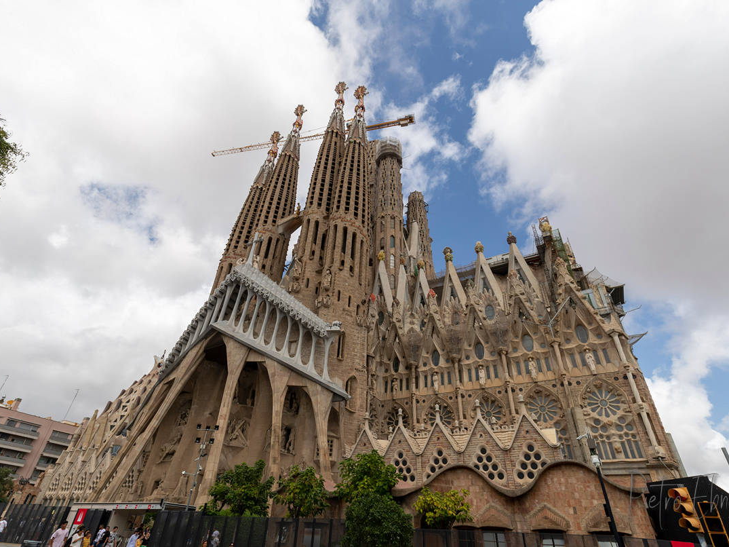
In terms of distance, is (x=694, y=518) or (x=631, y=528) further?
(x=631, y=528)

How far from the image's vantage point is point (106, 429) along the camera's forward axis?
110 ft

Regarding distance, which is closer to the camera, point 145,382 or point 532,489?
point 532,489

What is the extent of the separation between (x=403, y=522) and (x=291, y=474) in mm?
5502

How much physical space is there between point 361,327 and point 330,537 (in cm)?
1744

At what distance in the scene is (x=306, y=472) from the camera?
48.9ft

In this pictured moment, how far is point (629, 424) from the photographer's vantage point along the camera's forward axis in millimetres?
20857

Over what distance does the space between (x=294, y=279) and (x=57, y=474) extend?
84.1ft

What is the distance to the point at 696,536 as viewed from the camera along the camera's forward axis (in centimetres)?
1094

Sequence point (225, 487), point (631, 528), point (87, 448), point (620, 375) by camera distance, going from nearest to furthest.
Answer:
1. point (631, 528)
2. point (225, 487)
3. point (620, 375)
4. point (87, 448)

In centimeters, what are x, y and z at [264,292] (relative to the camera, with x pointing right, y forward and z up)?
(-618, 2491, -118)

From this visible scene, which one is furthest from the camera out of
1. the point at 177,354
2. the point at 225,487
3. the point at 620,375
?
the point at 177,354

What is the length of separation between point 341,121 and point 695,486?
44.6 meters

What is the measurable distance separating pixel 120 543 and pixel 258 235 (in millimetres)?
20746

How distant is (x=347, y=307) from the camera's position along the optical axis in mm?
29361

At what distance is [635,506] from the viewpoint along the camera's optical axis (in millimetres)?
12812

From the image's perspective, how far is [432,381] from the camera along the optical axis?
89.8 ft

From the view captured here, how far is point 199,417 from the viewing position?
82.8ft

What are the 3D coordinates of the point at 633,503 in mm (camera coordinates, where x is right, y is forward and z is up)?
(8552, 12820, -7329)

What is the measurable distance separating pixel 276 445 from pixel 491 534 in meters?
12.7

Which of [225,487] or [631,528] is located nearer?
[631,528]

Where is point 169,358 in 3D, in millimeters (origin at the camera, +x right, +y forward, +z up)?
(-13228, 27338, -5765)

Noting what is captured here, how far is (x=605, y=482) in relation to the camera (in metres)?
13.1
